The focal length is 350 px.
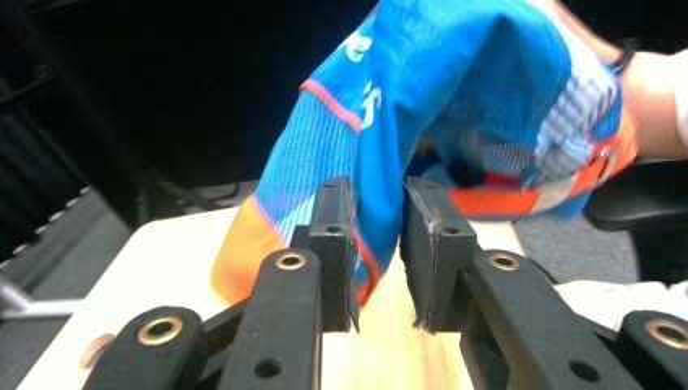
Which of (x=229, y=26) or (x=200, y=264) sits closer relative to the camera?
(x=200, y=264)

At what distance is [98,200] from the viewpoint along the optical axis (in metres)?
2.165

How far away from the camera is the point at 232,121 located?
1.338 m

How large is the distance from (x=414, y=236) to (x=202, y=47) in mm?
1291

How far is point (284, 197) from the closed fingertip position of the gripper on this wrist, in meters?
0.032

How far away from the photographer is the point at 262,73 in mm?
1221

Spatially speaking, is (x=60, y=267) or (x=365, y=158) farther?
(x=60, y=267)

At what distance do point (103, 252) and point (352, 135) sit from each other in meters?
1.990

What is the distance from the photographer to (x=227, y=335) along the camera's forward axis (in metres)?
0.068

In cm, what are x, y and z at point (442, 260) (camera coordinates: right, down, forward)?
(2.2, 1.4, 7.8)

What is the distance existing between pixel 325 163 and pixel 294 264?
5.0cm

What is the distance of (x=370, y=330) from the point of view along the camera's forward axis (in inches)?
14.12

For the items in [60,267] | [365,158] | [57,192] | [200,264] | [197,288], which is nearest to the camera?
[365,158]

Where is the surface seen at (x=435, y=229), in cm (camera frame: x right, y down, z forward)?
(2.0, 0.8, 7.8)

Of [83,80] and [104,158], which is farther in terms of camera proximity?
[104,158]

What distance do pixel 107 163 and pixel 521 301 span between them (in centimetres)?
161.7

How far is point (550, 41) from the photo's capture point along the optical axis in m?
0.097

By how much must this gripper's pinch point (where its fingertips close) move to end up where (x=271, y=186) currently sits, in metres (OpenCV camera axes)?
(-0.036, -0.011, 0.015)

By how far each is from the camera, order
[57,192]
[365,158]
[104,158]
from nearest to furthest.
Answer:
[365,158] → [104,158] → [57,192]

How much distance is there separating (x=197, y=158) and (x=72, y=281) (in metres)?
0.816

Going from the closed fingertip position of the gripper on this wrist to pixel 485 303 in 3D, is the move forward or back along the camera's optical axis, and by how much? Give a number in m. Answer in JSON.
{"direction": "back", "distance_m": 0.048}

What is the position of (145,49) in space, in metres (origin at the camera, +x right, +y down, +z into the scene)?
(-0.675, -0.495, 1.187)

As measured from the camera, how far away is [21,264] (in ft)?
5.933

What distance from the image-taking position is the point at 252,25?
1.124m

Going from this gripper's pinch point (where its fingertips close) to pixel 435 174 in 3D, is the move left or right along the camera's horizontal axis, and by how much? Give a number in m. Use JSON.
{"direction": "right", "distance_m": 0.028}

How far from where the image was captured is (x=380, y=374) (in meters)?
0.321

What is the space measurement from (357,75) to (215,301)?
0.408 metres
